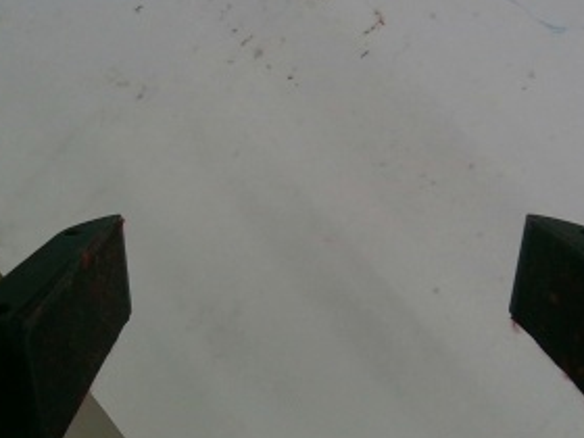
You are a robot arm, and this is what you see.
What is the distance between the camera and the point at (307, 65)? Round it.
10 inches.

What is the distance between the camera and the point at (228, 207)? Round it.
10 inches.

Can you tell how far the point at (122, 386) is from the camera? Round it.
10 inches.

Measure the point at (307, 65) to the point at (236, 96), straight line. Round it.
2 inches.

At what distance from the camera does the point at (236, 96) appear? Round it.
10 inches.

